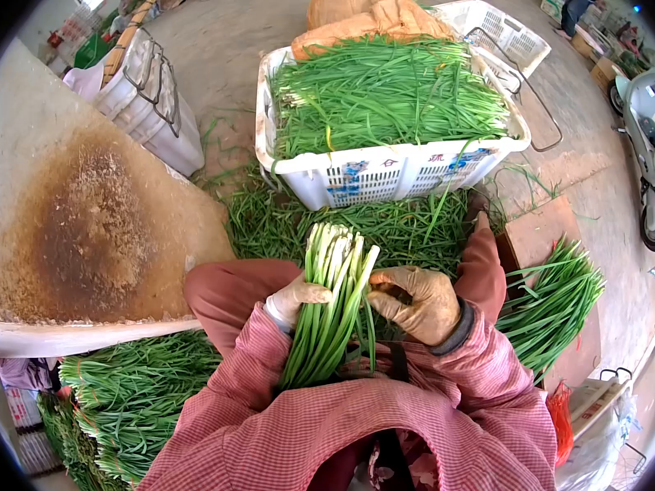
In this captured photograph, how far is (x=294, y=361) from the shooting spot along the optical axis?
298 mm

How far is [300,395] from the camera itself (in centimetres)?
25.6

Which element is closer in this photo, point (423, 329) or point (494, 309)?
point (423, 329)

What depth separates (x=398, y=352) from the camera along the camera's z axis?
0.407 m

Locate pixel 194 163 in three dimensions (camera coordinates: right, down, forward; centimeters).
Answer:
(-54.0, -33.1, 87.8)

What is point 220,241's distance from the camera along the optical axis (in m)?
0.696

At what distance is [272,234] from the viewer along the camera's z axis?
0.815 m

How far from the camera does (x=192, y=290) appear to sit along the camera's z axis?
39.7 cm

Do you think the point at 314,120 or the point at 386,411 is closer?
the point at 386,411

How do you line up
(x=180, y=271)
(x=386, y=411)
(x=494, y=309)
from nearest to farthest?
1. (x=386, y=411)
2. (x=494, y=309)
3. (x=180, y=271)

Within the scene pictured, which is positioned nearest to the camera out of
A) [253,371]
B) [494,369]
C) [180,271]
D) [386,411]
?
[386,411]

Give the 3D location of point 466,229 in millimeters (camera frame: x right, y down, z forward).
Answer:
(448, -53, 723)

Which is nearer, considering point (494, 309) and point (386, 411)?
point (386, 411)

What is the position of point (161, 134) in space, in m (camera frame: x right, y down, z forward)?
(-0.556, -0.371, 0.640)

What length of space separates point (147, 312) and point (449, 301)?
0.410 metres

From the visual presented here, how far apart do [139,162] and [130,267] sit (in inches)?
9.68

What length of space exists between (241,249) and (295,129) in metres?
0.423

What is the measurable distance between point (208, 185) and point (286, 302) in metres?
0.805

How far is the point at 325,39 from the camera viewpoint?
56.1 cm

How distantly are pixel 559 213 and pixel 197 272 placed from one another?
905 mm

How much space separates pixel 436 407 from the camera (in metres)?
0.215

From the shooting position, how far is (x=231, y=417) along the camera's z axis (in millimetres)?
236

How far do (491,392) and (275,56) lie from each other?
90.4cm
